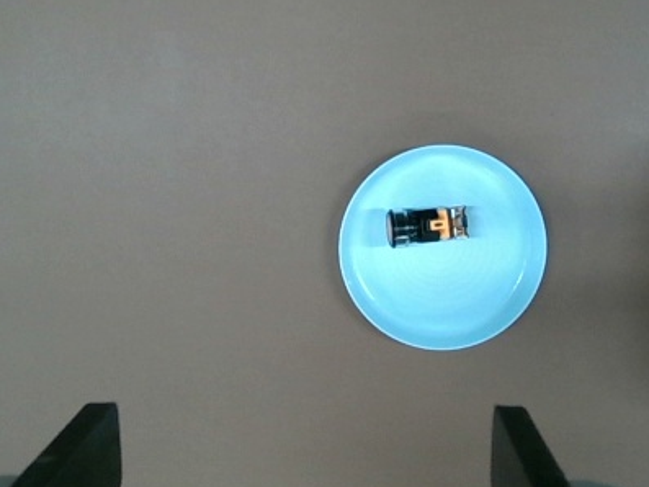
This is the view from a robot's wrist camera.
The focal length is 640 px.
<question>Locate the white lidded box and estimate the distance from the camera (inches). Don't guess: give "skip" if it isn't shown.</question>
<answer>skip</answer>
<question>Give a pixel on the blue plate, and its distance along the optical axis in inches. Don't guess: give "skip" if it isn't shown.</question>
<answer>381,294, 23.3 inches</answer>
<question>camera to the surface at 18,51 distance pls</question>
<answer>22.9 inches, roughly.</answer>
